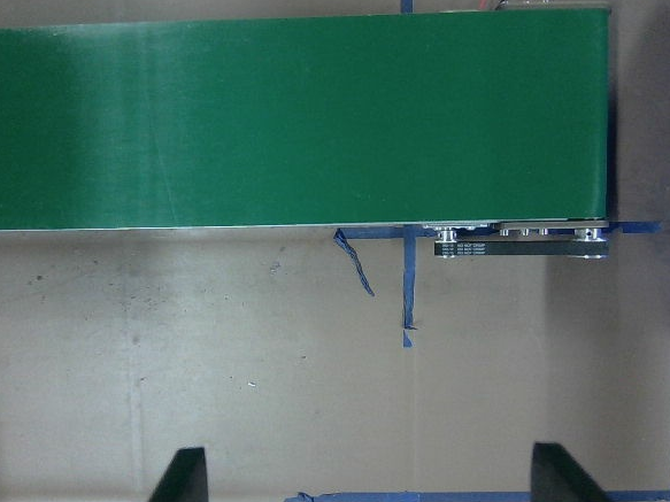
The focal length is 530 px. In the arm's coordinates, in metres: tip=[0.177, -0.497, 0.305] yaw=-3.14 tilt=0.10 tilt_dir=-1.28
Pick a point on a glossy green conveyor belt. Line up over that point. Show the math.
Glossy green conveyor belt: at (447, 116)
Where the gripper would land: (352, 326)
Gap right in the picture ≈ 0.071 m
Gap up in the picture ≈ 0.162 m
Picture right, in the arm's axes = (cos(yaw), sin(yaw)) = (cos(-3.14), sin(-3.14)) = (-1.000, -0.002)
Picture up, in the arm's axes = (-sin(yaw), cos(yaw)) = (0.002, -1.000)
Move = gap right × picture right + gap up × picture up = 0.071 × (-1.000, -0.002) + 0.162 × (0.002, -1.000) = (-0.071, -0.162) m
New position = tip + move = (0.177, -0.497) + (-0.071, -0.162) = (0.106, -0.659) m
Distance to move = √((-0.071)² + (-0.162)²) = 0.177 m
Lined up already (within 0.02 m)? 0.177 ≥ 0.02, so no
